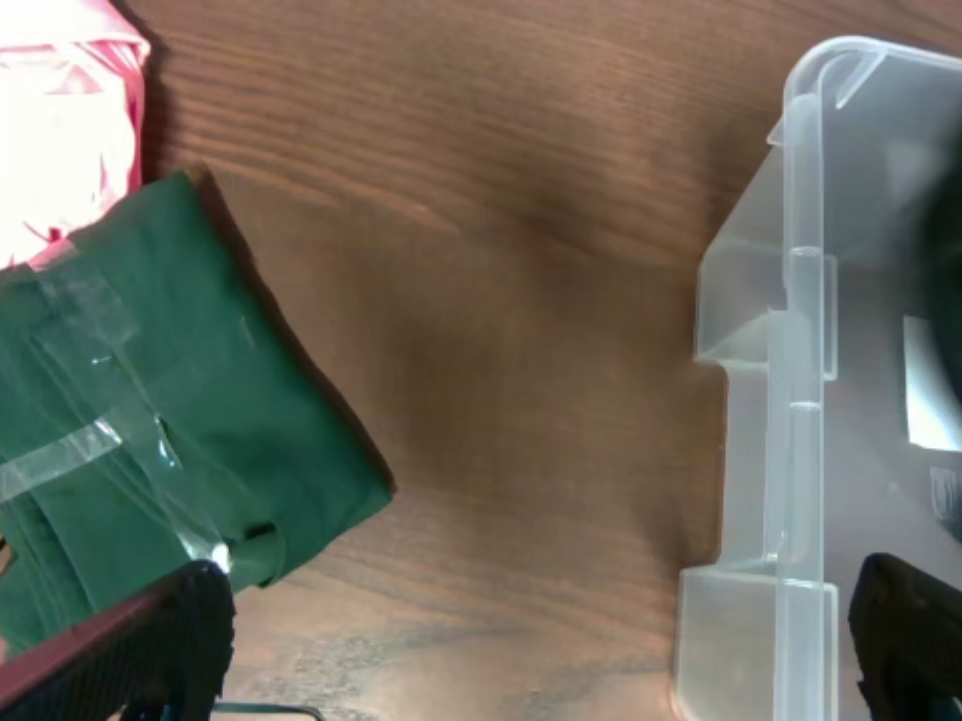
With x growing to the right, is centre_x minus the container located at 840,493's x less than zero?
yes
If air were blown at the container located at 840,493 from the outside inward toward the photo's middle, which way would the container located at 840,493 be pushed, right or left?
left
